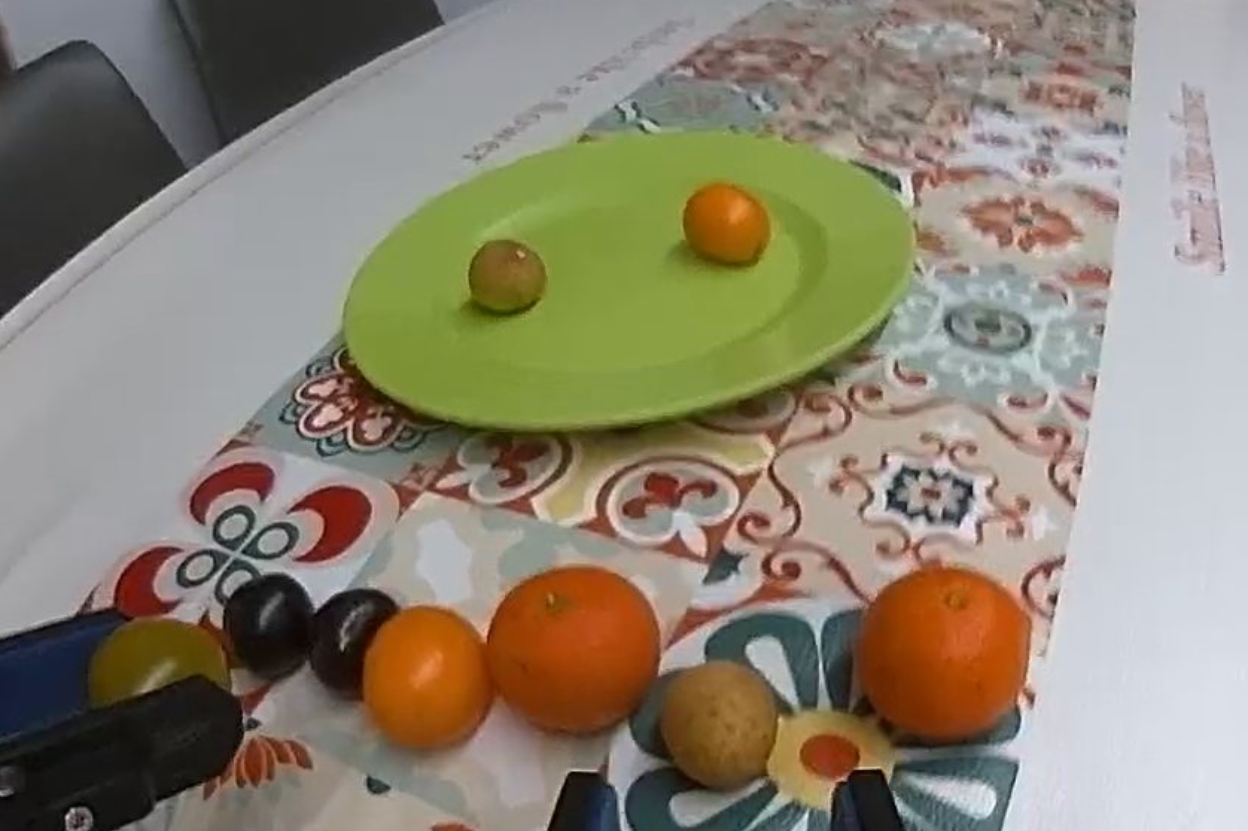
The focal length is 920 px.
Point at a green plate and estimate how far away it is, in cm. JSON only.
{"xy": [639, 328], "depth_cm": 32.0}
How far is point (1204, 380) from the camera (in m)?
0.29
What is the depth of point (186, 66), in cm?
89.2
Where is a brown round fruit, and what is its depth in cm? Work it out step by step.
Pixel: (714, 711)
Edges: (718, 661), (718, 788)
Size in pixels = 788 - 661 = 127 px
Physical size: about 2.8 cm
Depth = focal length * physical size / size in pixels = 920 * 2.8 / 127 = 20.3 cm
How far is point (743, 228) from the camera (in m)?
0.33
